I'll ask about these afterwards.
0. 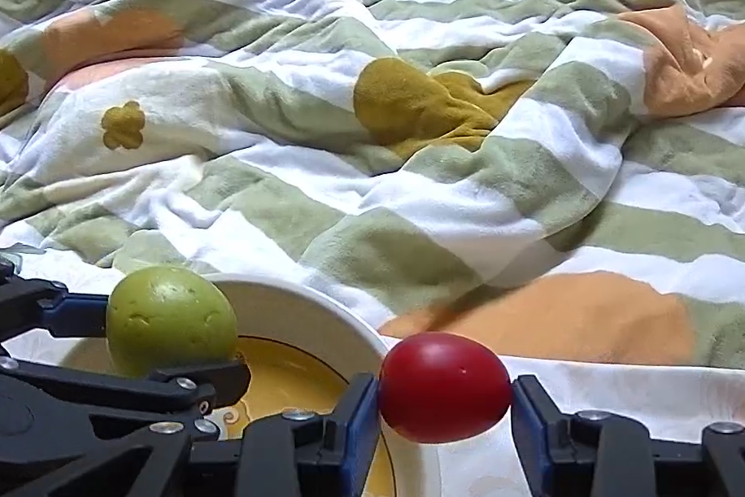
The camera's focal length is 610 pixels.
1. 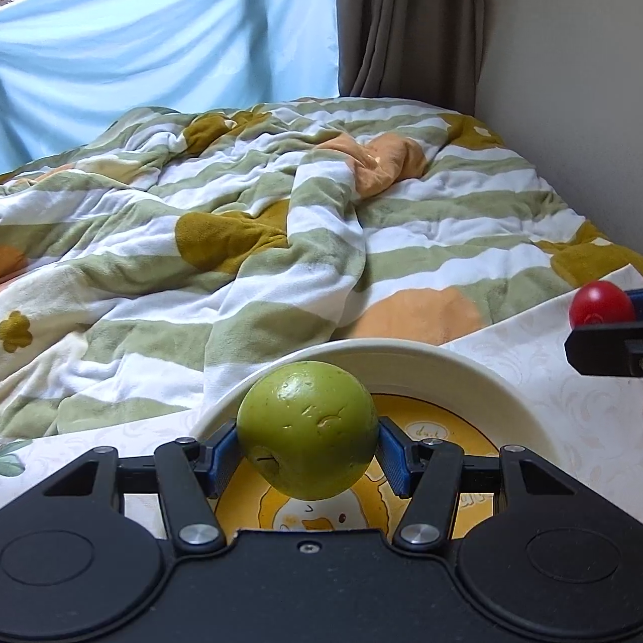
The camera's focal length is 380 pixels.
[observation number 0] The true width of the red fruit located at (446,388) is 30mm.
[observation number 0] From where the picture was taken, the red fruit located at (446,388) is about 132mm away.
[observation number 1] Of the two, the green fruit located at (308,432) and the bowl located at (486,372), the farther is the bowl.
